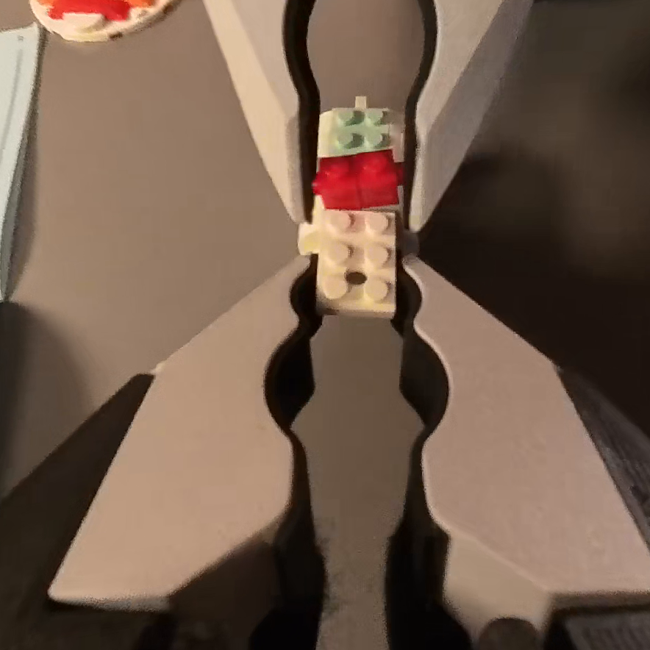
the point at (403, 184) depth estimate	4.9 inches
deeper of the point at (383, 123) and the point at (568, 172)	the point at (568, 172)
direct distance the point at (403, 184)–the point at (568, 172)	3.6 inches
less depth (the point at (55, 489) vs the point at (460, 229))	the point at (55, 489)
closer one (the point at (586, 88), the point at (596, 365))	the point at (596, 365)
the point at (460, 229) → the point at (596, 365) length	2.3 inches
